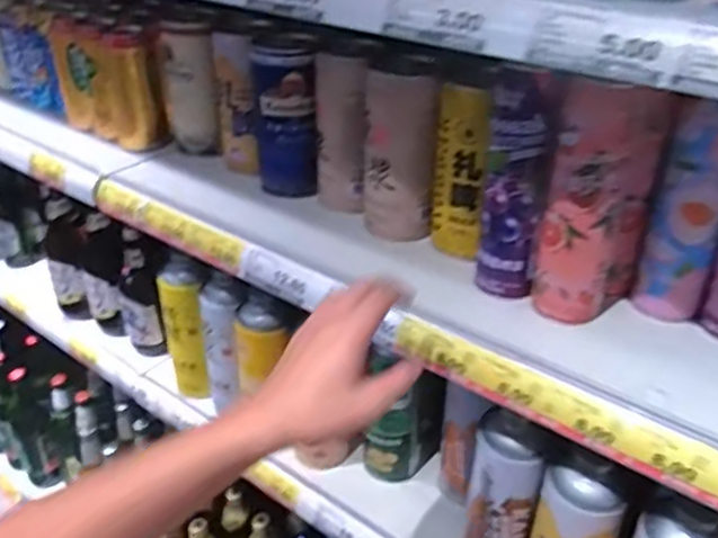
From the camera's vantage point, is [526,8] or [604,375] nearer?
[526,8]

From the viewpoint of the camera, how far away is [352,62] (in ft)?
2.510

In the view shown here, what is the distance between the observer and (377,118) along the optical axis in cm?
74.9

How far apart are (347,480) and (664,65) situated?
0.721 m

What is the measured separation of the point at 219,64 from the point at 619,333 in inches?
23.34

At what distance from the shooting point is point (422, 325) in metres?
0.662

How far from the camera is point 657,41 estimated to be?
0.417 m

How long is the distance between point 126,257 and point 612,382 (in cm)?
81.6

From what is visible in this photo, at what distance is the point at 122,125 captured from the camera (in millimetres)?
1061

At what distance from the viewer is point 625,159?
22.22 inches

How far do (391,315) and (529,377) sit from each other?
0.153m

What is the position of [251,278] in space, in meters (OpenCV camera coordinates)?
(-0.126, 0.011, 0.793)

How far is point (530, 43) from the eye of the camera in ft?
1.531

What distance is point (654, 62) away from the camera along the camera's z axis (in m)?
0.420

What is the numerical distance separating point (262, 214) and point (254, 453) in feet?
1.530

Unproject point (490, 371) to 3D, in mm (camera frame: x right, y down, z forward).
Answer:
(120, 94, 616)

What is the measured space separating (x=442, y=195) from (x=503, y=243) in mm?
114

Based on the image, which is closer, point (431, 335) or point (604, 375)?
point (604, 375)

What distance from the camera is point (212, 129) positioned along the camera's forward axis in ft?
3.322

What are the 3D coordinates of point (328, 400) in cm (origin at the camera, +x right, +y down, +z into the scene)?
(-2.1, 9.1, 46.9)

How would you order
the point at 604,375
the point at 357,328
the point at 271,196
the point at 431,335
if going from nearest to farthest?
1. the point at 357,328
2. the point at 604,375
3. the point at 431,335
4. the point at 271,196

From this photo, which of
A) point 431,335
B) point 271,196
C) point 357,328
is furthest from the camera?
point 271,196

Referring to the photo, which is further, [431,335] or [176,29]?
[176,29]
